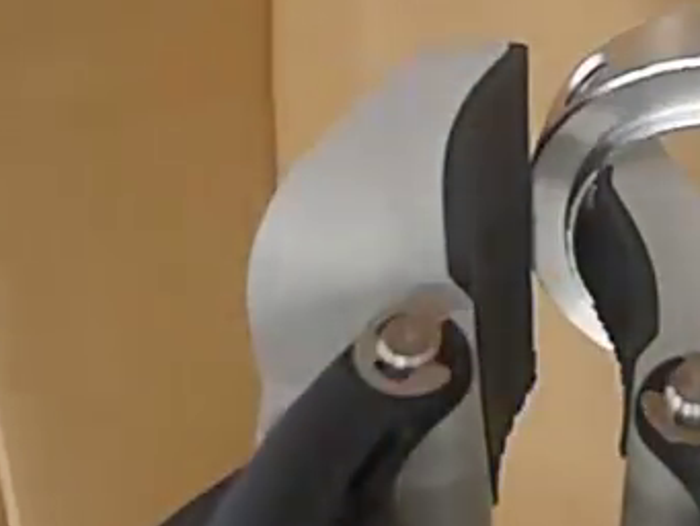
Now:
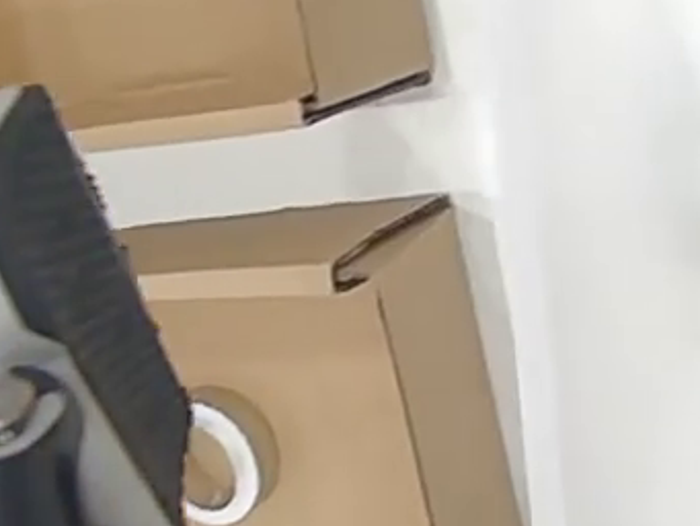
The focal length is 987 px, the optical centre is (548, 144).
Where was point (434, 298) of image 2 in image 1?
out of view
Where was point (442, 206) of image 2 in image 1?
out of view
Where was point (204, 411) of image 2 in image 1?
out of view
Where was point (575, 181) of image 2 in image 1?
out of view
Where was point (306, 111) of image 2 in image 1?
out of view
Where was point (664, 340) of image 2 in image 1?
out of view
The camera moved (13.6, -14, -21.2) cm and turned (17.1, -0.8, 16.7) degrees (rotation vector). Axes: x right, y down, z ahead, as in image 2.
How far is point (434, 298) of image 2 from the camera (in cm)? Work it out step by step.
Match in image 1: out of view, so can't triangulate
Depth by eye ≈ 29.0 cm
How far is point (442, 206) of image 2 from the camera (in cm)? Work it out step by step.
Match in image 1: out of view, so can't triangulate
Depth by eye ≈ 31.0 cm
